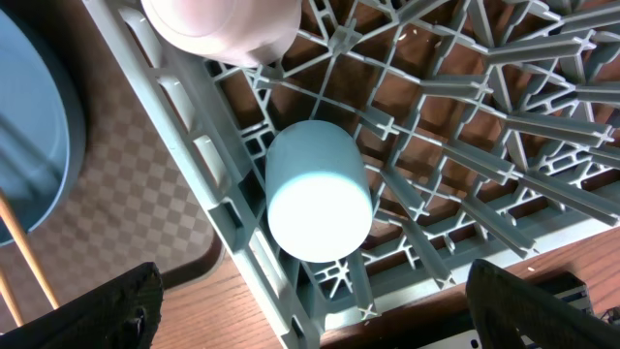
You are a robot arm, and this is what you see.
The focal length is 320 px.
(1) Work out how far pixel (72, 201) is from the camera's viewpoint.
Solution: 27.9 cm
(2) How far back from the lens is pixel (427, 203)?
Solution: 25.6 cm
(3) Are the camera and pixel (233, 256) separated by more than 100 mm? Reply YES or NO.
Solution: YES
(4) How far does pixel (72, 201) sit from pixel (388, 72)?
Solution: 29.6 cm
